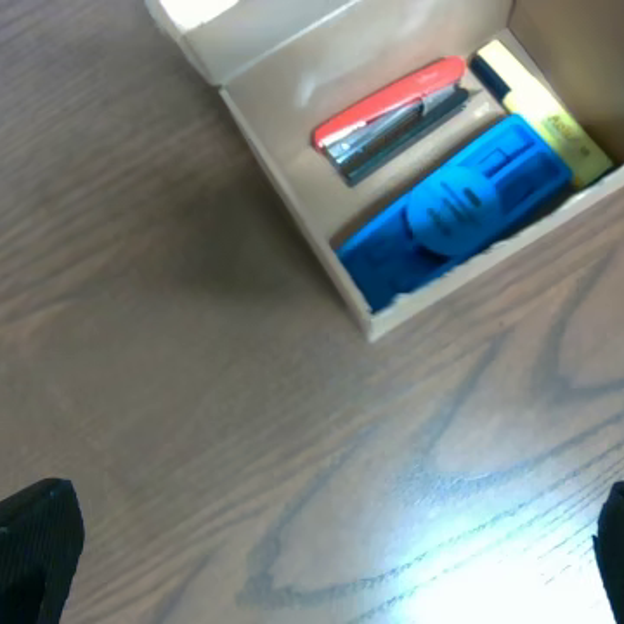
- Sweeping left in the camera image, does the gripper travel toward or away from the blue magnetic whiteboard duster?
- away from
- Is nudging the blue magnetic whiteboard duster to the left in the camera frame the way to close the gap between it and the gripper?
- yes
